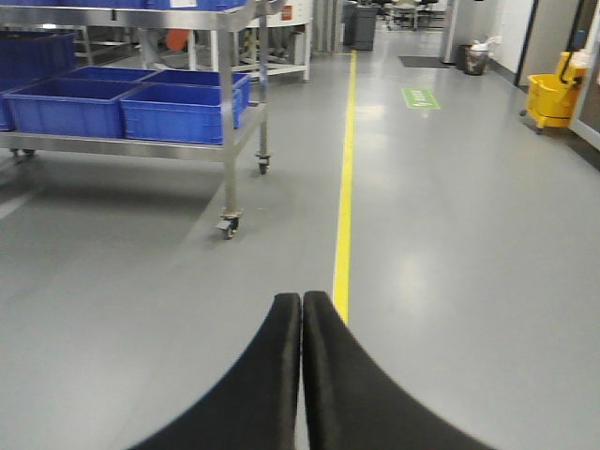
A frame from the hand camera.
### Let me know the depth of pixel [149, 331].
That's 1.35 m.

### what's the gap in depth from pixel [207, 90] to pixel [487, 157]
By about 0.84 m.

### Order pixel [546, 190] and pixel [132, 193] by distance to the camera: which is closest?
Pretty sure it's pixel [132, 193].

